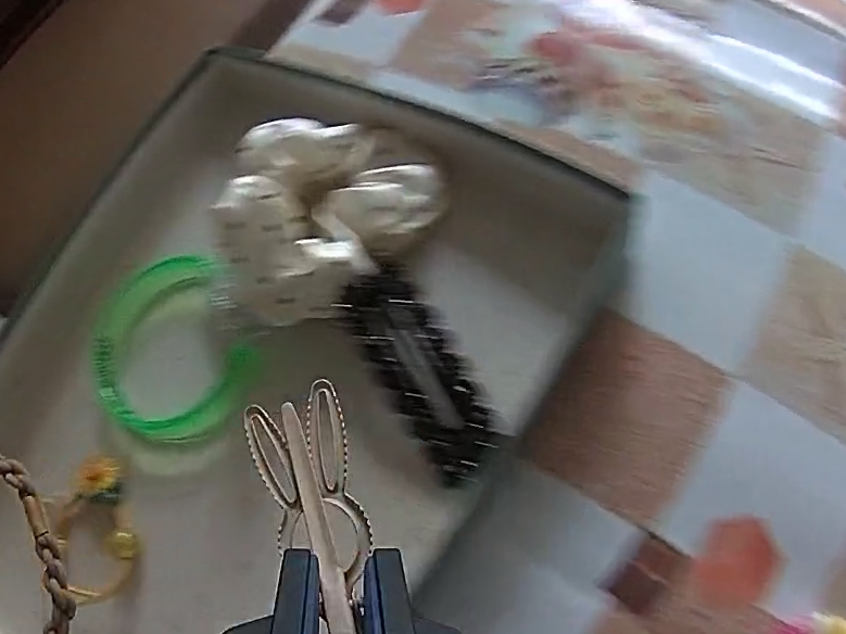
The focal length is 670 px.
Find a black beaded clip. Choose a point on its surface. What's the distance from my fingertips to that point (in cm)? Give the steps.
Where the fingertips would meet: pixel (341, 588), depth ≈ 12.9 cm
Black beaded clip: pixel (398, 332), depth ≈ 22.6 cm
Forward = object depth − fingertip depth = 22.6 − 12.9 = 9.7 cm
Right of the fingertips ≈ 2.0 cm
Down from the fingertips ≈ -6.1 cm
Straight-line distance = √(forward² + right² + down²) = √(9.7² + 2.0² + (-6.1)²) = 11.6 cm
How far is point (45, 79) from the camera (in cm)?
58.4
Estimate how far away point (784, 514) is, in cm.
18.6
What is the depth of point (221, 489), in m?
0.25
